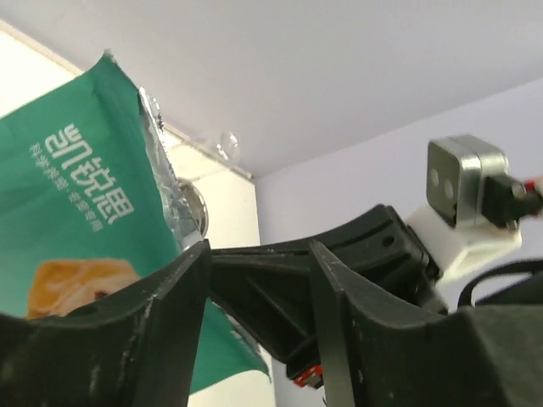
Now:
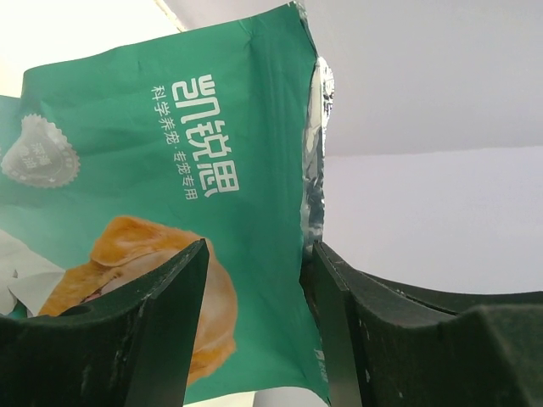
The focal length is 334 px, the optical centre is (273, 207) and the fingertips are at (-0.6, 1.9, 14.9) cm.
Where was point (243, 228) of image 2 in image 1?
[149, 241]
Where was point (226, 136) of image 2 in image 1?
[107, 169]
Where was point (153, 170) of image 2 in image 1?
[56, 215]
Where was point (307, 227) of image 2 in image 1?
[178, 227]
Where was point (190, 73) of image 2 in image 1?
[56, 127]
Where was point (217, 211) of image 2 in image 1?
[124, 233]
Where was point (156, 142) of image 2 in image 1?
[49, 191]
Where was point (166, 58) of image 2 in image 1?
[32, 121]
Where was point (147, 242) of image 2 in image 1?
[73, 278]
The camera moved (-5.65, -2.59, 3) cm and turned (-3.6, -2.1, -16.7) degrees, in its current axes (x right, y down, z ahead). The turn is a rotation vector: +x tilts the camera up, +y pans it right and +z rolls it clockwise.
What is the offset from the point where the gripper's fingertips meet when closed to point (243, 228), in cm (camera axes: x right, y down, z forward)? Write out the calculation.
Match in image 1: (149, 241)
Lens distortion: small
Corrected for the turn = (149, 241) rotated by (3.6, 2.1, 16.7) degrees = (161, 185)
Parallax in x = 161 − 243 = -82 px
Pixels from centre = 161 − 273 = -112 px
Depth = (focal length × move right − pixels from centre × move ahead) / parallax = (334 × (-5.65) − (-112) × 3) / (-82) = (-1887.1 − (-336)) / (-82) = -1551.1 / (-82) = 18.9 cm
Right of the camera = (x − centre x) × depth / focal length = (243 − 273) × 18.9 / 334 = -1.7 cm
Down from the camera = (y − centre y) × depth / focal length = (228 − 207) × 18.9 / 334 = 1.2 cm
Offset = (right, down, depth) − fingertips = (-1.7, 1.2, 18.9) − (-0.6, 1.9, 14.9) = (-1.1, -0.7, 4.0) cm
Would closing now pinch that exact spot? no
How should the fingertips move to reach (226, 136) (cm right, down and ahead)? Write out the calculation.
Match in image 1: (107, 169)
Lens distortion: small
Corrected for the turn = (107, 169) rotated by (3.6, 2.1, 16.7) degrees = (140, 104)
Parallax in x = 140 − 226 = -86 px
Pixels from centre = 140 − 273 = -133 px
Depth = (focal length × move right − pixels from centre × move ahead) / parallax = (334 × (-5.65) − (-133) × 3) / (-86) = (-1887.1 − (-399)) / (-86) = -1488.1 / (-86) = 17.3 cm
Right of the camera = (x − centre x) × depth / focal length = (226 − 273) × 17.3 / 334 = -2.4 cm
Down from the camera = (y − centre y) × depth / focal length = (136 − 207) × 17.3 / 334 = -3.7 cm
Offset = (right, down, depth) − fingertips = (-2.4, -3.7, 17.3) − (-0.6, 1.9, 14.9) = (-1.8, -5.6, 2.4) cm
Would closing now pinch that exact spot? no
